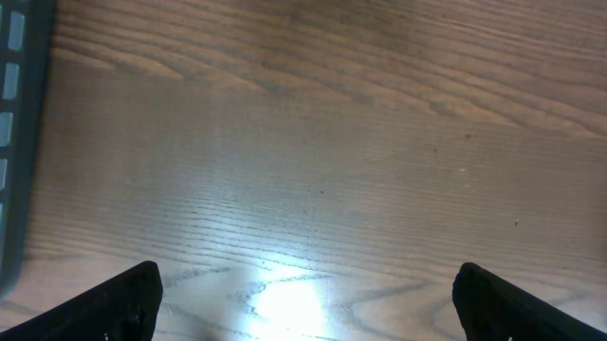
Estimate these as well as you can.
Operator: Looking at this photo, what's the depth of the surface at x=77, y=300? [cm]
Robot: 6.8cm
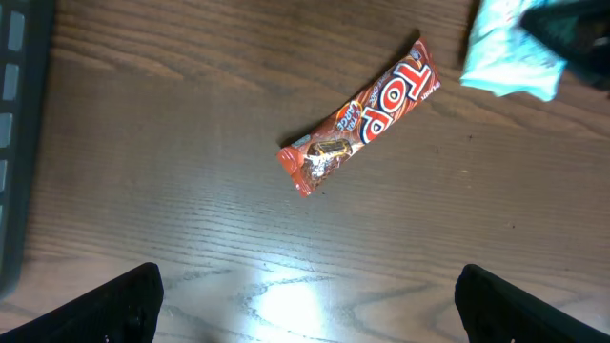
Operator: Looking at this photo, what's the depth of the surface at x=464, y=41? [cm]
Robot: 30.5cm
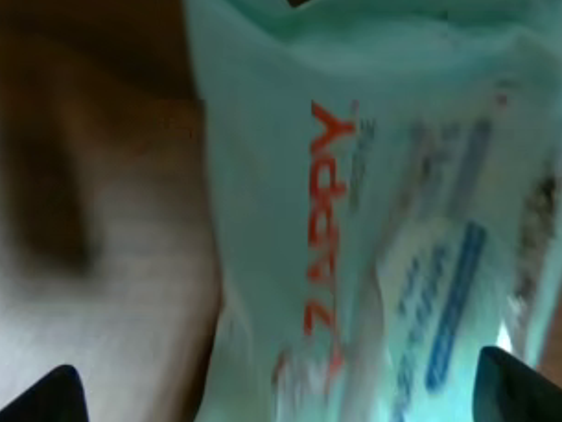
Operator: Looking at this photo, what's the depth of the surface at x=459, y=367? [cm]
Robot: 11.8cm
